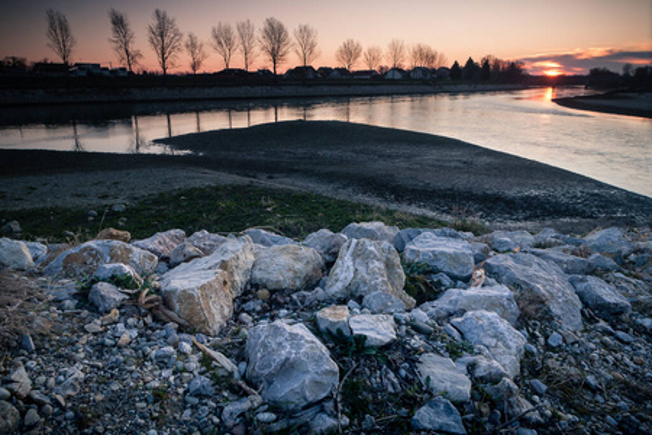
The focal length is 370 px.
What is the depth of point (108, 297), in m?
2.96
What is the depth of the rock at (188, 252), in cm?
420.7
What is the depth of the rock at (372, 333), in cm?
284.0
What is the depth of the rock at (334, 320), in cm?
290.2
